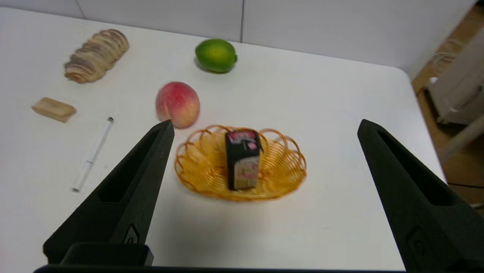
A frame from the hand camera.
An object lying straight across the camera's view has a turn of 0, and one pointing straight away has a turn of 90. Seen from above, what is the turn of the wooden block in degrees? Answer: 19
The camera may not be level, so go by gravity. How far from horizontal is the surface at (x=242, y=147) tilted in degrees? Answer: 5
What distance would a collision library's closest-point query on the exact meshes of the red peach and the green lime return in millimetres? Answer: 106
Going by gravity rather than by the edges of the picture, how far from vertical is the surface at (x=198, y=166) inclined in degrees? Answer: 64
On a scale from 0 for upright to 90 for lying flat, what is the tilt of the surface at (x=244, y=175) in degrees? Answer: 12
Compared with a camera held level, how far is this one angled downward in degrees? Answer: 54
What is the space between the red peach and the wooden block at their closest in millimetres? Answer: 157
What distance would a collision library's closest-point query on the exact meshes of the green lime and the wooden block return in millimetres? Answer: 237
